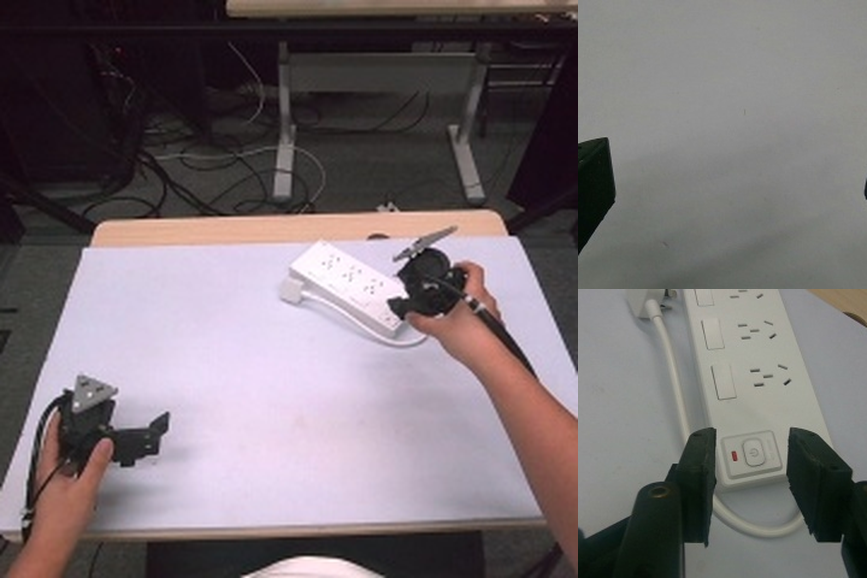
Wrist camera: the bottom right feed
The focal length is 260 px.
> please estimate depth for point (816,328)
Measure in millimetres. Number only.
257
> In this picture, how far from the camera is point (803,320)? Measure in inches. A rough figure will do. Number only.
10
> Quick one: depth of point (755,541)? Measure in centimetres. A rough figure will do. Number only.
18
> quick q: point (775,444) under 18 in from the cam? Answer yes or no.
yes
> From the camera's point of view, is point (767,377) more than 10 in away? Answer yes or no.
no
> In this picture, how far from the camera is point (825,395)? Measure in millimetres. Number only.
231
